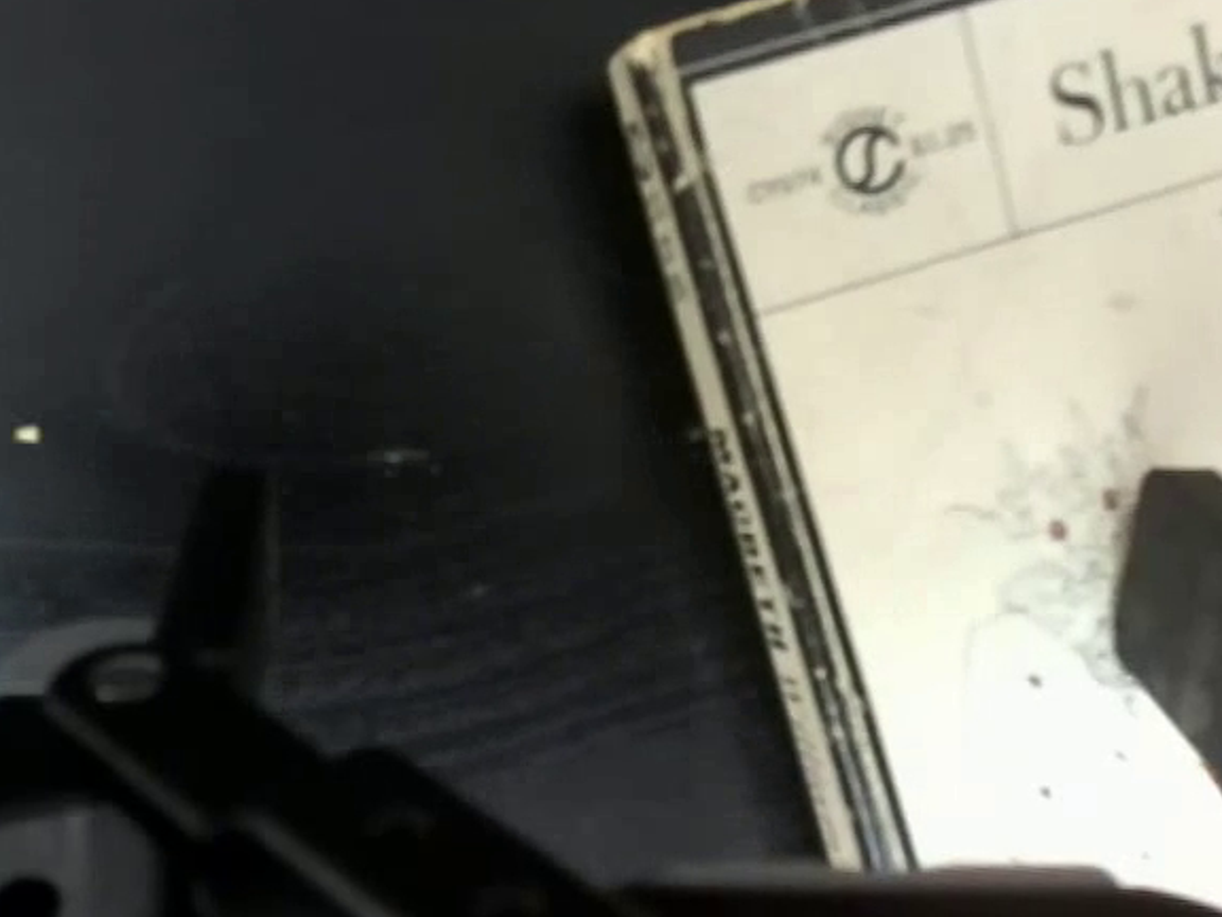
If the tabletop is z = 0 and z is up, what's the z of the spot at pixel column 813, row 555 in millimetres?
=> 16
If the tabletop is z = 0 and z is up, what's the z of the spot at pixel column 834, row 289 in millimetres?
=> 19
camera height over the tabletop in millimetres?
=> 175
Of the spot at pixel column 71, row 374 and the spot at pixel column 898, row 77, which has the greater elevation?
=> spot at pixel column 898, row 77
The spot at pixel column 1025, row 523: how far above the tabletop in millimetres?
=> 18
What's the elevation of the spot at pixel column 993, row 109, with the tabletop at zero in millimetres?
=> 22
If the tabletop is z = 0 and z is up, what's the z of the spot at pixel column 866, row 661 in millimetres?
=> 15
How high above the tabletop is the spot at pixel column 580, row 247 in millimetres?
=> 0
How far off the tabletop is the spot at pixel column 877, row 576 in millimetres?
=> 16
